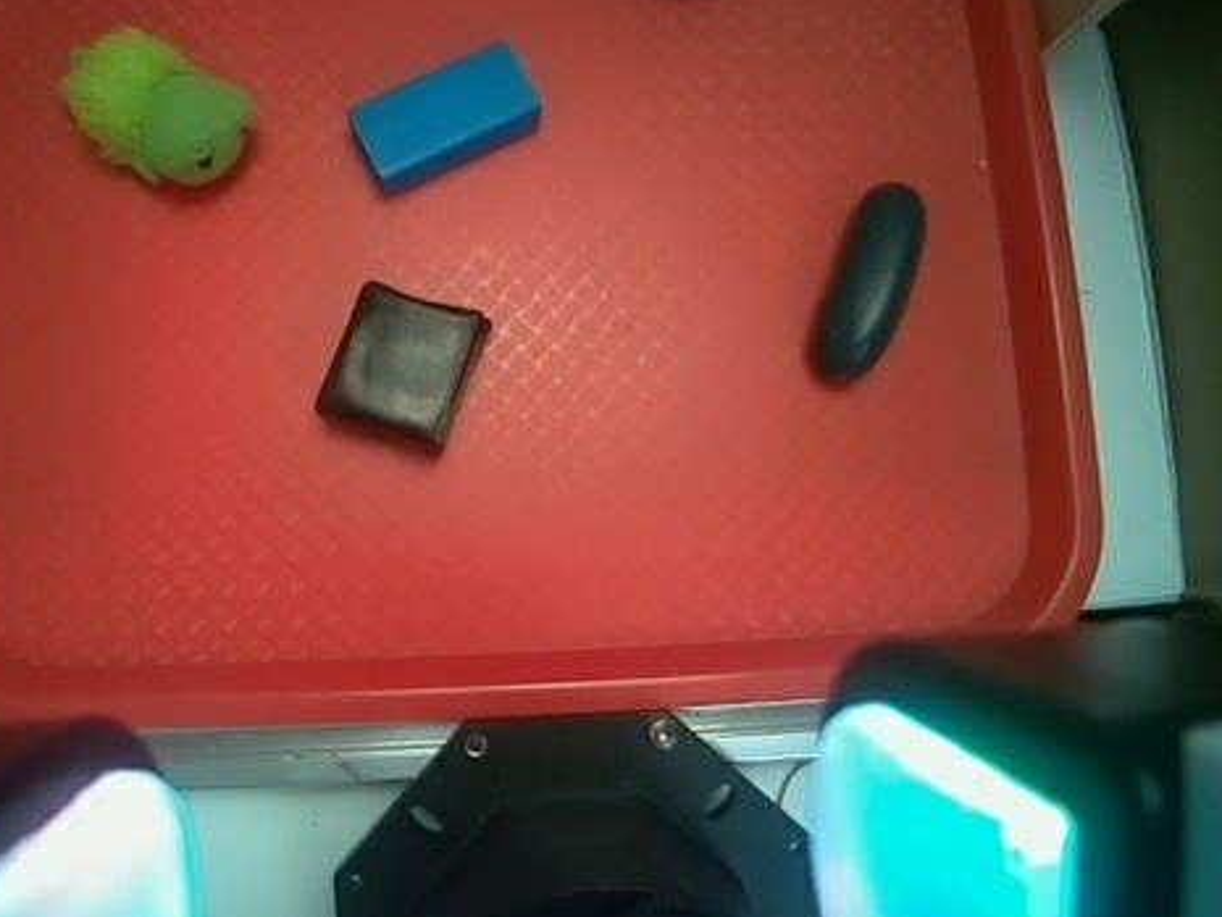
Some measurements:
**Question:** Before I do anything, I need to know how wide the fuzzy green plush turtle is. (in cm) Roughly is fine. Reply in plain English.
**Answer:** About 4 cm, judging by the image.

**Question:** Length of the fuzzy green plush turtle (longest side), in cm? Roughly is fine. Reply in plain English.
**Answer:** Looks like 6 cm.

